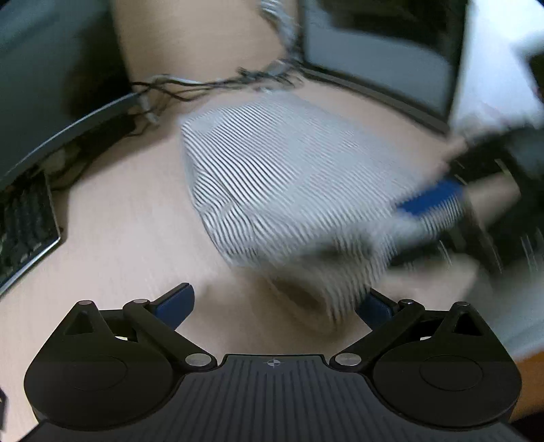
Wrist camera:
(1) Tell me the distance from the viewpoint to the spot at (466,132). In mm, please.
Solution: 321 mm
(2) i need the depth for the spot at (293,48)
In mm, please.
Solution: 486 mm
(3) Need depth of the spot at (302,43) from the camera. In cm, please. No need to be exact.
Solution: 45 cm
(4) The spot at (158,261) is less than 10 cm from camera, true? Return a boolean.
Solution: false
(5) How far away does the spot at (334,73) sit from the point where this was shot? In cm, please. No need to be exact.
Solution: 43 cm
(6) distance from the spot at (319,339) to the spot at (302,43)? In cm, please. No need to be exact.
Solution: 56 cm
